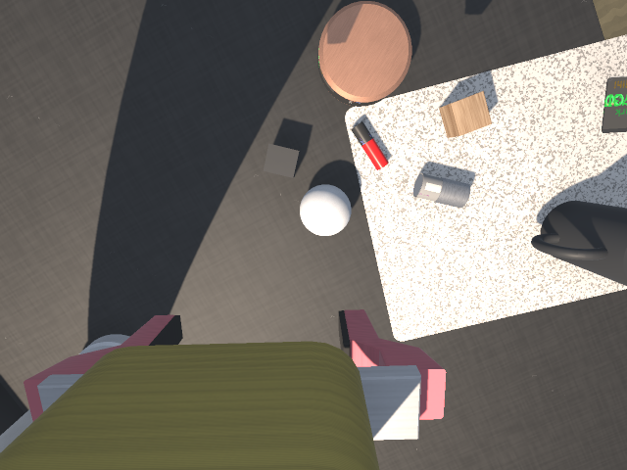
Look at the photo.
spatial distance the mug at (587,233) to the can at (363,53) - 263 mm
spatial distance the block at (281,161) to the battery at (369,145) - 91 mm
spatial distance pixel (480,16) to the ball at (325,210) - 243 mm
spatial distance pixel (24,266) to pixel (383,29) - 448 mm
